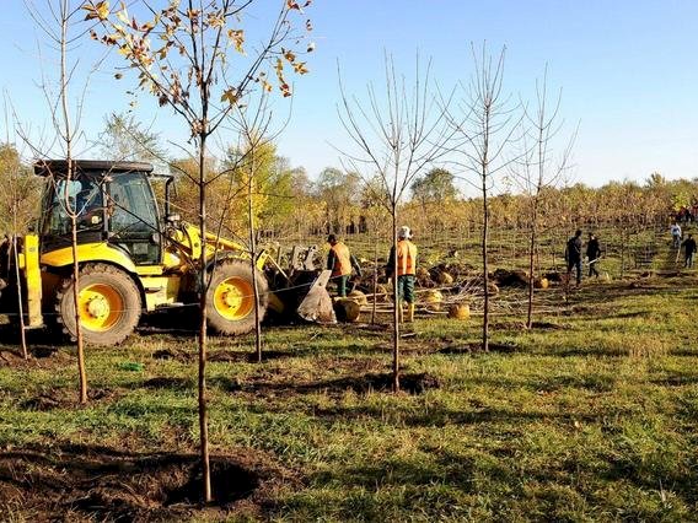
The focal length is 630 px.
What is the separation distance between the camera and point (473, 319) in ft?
39.0

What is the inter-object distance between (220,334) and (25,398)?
13.3 feet

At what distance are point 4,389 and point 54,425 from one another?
5.70 feet

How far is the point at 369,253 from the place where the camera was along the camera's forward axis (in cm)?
3027

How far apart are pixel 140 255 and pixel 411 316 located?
4.72 metres

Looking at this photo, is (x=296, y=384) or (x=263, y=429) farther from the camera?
(x=296, y=384)

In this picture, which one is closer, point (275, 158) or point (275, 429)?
point (275, 429)

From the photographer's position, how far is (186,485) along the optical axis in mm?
4425

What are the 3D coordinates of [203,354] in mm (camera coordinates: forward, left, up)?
(3940, 913, -582)

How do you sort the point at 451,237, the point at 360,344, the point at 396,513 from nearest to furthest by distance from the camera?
1. the point at 396,513
2. the point at 360,344
3. the point at 451,237

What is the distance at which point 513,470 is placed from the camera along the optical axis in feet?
14.8

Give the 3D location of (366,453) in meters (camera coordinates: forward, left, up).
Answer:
(4.83, -0.14, -1.48)

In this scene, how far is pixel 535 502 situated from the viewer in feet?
13.2

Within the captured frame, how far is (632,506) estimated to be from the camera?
156 inches

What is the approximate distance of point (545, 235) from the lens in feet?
133

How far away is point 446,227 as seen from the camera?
138ft

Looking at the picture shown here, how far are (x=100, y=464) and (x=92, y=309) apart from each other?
491cm

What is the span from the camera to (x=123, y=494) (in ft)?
13.4

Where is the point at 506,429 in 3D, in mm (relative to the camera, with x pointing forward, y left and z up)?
(5396, -1354, -1438)

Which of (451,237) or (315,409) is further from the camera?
(451,237)

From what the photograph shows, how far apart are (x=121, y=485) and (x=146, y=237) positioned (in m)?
5.98

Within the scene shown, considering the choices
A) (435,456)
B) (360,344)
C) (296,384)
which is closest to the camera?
(435,456)

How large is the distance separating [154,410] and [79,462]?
1211mm
